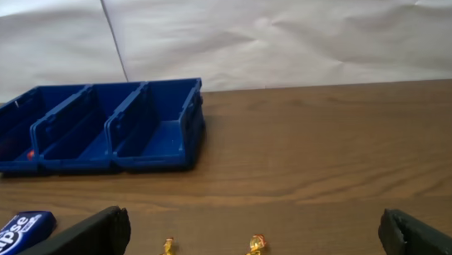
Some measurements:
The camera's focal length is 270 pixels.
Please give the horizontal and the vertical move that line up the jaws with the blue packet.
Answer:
Move the gripper 23.9 cm to the left and 15.2 cm down.
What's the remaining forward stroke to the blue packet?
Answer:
12.1 cm.
